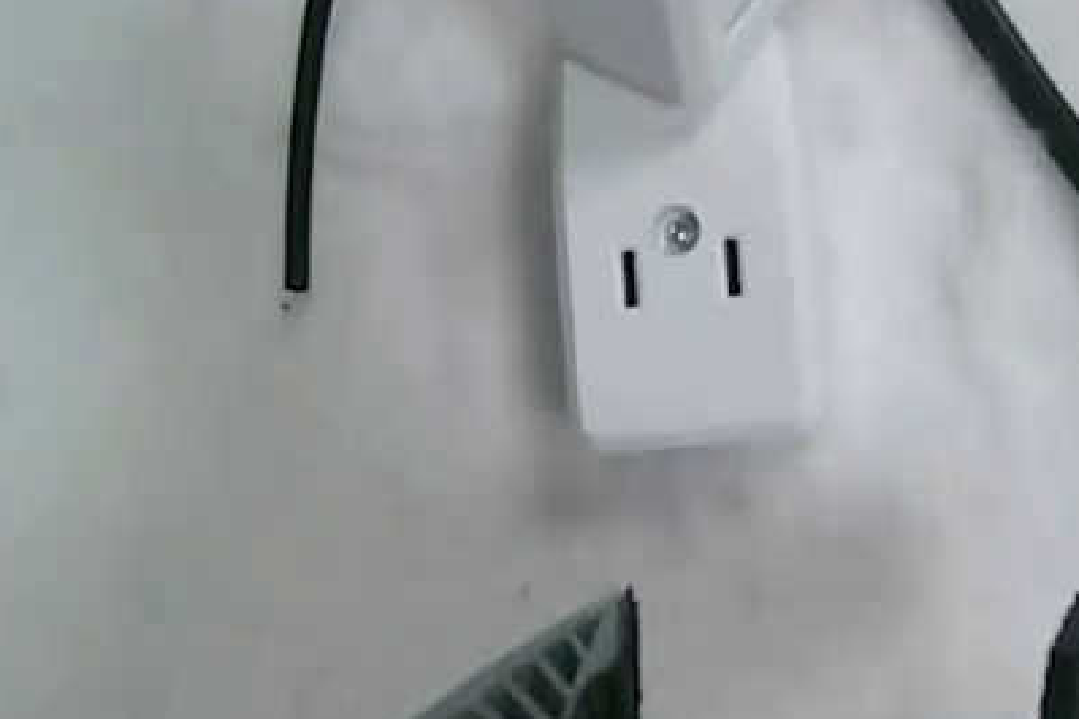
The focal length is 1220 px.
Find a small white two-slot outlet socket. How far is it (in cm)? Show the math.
Location: (692, 340)
Endpoints: (673, 107), (699, 442)
Size in the image = sqrt((699 - 673)**2 + (442 - 107)**2) = 336 px
True size ~ 3.8 cm
Distance from the camera = focal length * true size / size in the image = 1220 * 3.8 / 336 = 13.8 cm
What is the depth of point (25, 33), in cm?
18.9
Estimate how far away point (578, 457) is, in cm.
16.2
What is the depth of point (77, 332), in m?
0.184
